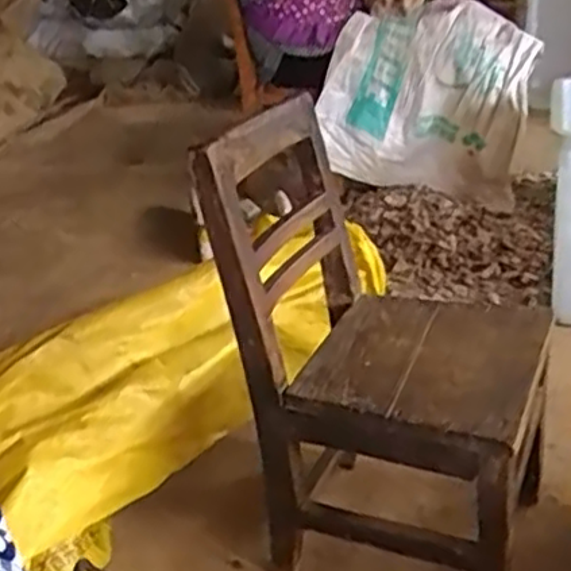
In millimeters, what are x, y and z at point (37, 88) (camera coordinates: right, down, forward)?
(-814, -645, 2656)

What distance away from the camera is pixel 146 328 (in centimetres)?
107.6

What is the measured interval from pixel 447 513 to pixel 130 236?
1.133 m

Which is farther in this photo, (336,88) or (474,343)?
(336,88)

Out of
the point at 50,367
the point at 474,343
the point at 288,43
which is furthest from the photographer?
the point at 288,43

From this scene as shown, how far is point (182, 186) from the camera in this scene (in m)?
2.069

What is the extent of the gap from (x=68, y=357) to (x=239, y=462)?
0.340m

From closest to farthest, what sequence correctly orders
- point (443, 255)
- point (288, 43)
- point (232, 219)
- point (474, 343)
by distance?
point (232, 219) → point (474, 343) → point (443, 255) → point (288, 43)

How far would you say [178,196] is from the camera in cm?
202.2

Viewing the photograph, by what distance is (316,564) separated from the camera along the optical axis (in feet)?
3.149

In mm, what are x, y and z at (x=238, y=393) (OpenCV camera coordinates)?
(-63, 144, 1072)

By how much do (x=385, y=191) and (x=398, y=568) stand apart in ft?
3.199

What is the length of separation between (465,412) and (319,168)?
349mm

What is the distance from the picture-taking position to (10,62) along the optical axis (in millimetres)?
2565

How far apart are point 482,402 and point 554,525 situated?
342 millimetres

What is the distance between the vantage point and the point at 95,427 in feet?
3.008

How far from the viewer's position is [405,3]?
1.769 m

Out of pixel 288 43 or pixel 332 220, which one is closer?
pixel 332 220

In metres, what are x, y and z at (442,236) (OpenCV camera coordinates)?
(0.323, -0.100, 1.671)

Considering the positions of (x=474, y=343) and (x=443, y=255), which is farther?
(x=443, y=255)

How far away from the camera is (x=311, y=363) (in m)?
0.898

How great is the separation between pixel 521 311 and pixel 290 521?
36.0 cm

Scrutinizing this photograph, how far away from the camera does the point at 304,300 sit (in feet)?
3.780
